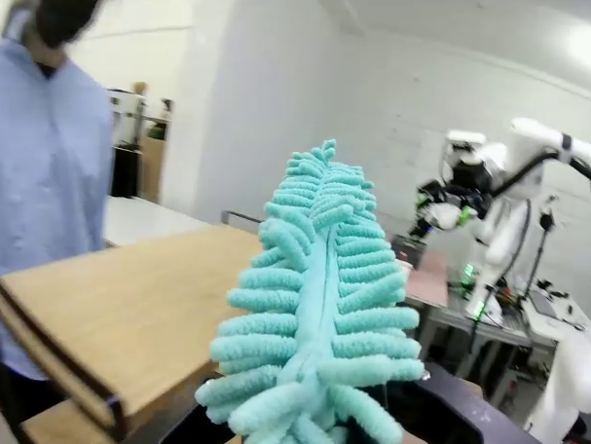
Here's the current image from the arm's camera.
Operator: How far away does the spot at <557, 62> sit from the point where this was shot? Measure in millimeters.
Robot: around 2054 mm
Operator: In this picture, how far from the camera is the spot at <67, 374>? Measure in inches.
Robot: around 6.6 in
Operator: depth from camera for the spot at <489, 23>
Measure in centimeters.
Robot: around 201.5 cm
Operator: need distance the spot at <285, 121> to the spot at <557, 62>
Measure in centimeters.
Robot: around 228.7 cm
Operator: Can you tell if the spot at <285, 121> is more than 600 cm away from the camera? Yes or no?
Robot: no
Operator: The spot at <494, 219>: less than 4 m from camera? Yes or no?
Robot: yes
